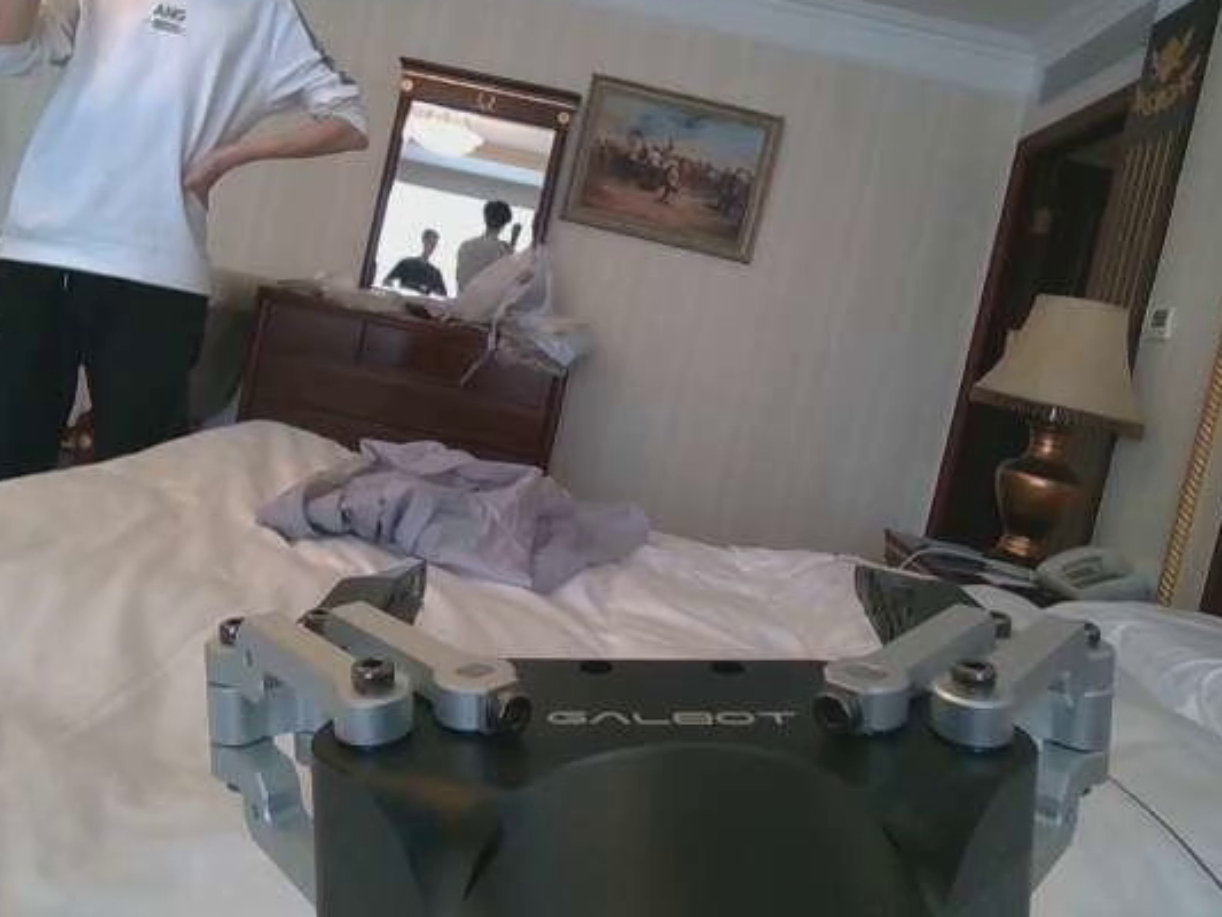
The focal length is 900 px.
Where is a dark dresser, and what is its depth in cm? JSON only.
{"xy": [335, 370], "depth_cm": 323.6}
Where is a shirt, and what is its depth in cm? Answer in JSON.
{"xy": [177, 53], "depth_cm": 157.3}
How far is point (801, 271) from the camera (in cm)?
366.3
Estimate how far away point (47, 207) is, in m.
1.515
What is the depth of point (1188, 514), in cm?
210.1
